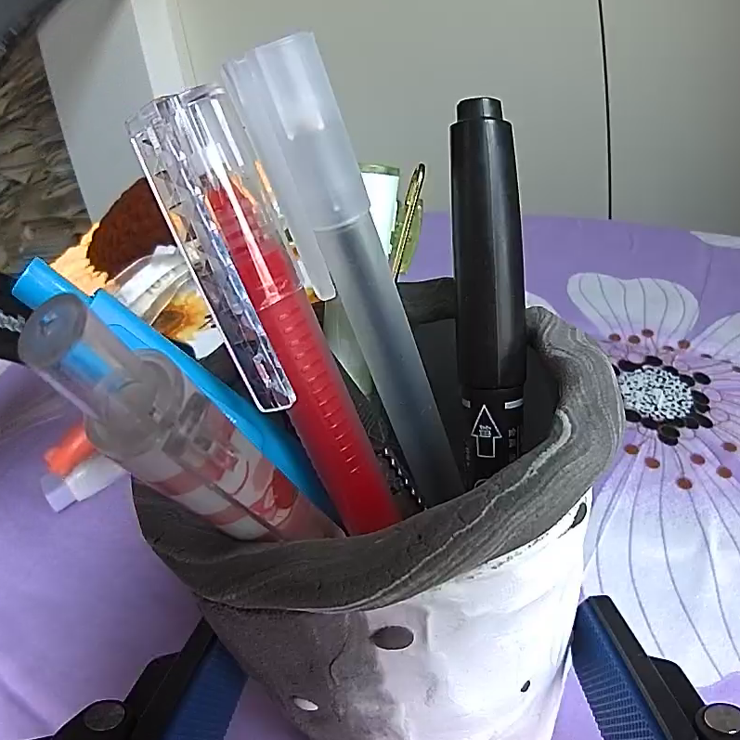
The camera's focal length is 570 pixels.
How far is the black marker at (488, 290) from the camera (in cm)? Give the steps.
Real size ≈ 1.0 cm
Opposite edges: (457, 292), (525, 289)
Apparent size = √((525 - 457)² + (292 - 289)²) = 68 px
Distance from the camera = focal length × real size / apparent size = 570 × 1.0 / 68 = 8.4 cm
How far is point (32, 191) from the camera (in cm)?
88.7
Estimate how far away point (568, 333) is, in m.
0.084
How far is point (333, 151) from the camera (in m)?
0.067
